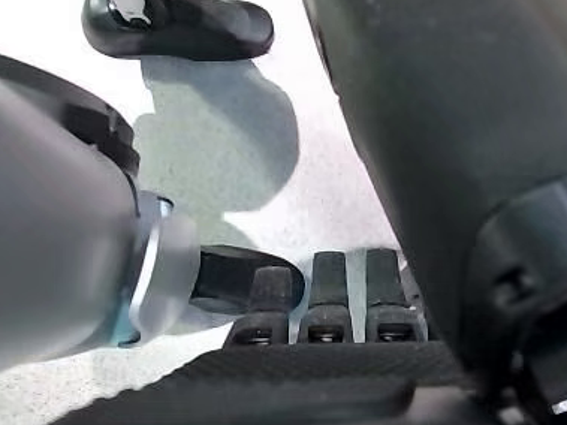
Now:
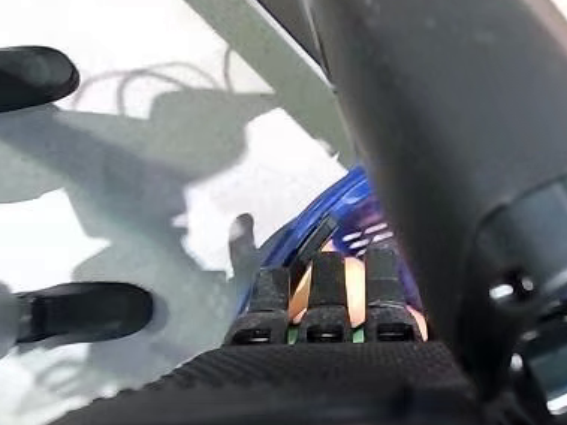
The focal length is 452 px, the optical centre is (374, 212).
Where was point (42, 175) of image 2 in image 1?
[224, 131]
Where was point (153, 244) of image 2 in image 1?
[314, 221]
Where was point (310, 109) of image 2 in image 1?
hidden
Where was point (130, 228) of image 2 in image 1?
[296, 201]
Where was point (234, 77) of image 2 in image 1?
hidden
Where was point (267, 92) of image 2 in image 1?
hidden
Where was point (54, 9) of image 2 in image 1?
out of view
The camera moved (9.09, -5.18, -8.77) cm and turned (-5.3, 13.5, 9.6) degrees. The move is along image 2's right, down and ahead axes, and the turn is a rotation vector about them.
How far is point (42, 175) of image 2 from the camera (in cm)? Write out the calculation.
In image 1: (224, 131)
Lens distortion: small
Corrected for the turn = (224, 131) rotated by (5.3, -13.5, -9.6) degrees = (71, 114)
Disparity in y = 114 - 175 = -61 px
Pixels from centre = 114 - 212 = -98 px
Depth = (focal length * move down - pixels from centre * move ahead) / disparity = (452 * (-5.18) - (-98) * (-8.77)) / (-61) = (-2341.36 - 859.46) / (-61) = -3200.82 / (-61) = 52.5 cm
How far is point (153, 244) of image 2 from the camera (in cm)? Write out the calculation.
In image 1: (314, 221)
Lens distortion: small
Corrected for the turn = (314, 221) rotated by (5.3, -13.5, -9.6) degrees = (199, 198)
Disparity in x = 199 - 153 = 46 px
Pixels from centre = 199 - 374 = -175 px
Depth = (focal length * move right - pixels from centre * move ahead) / disparity = (452 * 9.09 - (-175) * (-8.77)) / 46 = (4108.68 - 1534.75) / 46 = 2573.93 / 46 = 56.0 cm
